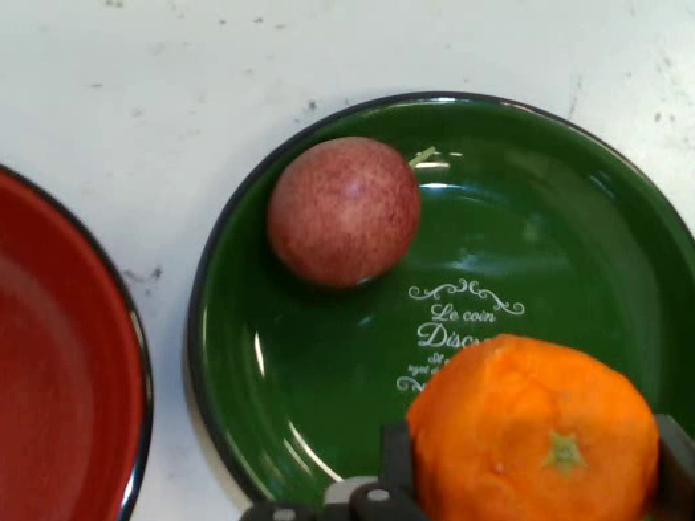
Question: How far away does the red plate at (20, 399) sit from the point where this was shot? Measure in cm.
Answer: 33.0 centimetres.

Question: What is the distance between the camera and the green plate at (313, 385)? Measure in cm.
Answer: 34.6 centimetres.

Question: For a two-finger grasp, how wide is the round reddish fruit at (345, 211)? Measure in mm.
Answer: 63 millimetres.

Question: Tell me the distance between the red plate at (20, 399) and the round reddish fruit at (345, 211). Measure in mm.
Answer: 154 millimetres.

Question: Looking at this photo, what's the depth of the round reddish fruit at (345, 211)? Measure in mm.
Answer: 317 millimetres.

